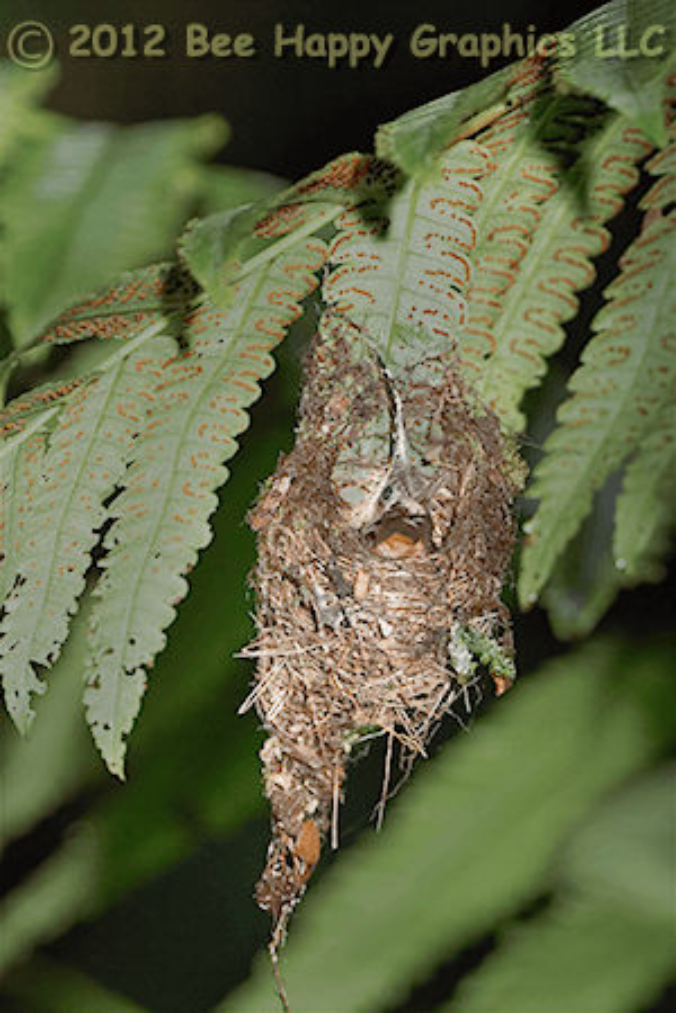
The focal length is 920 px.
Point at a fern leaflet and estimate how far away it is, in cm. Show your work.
Location: (181, 482)
Opposite edges: (95, 739), (298, 244)
Span in the image = √((298 − 95)² + (739 − 244)²) = 535 px
Actual span ≈ 17.0 cm
Depth = focal length × actual span ÷ span in the image = 920 × 17.0 ÷ 535 = 29.2 cm
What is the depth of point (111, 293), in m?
0.30
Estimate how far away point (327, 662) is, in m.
0.32
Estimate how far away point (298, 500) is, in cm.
31.8
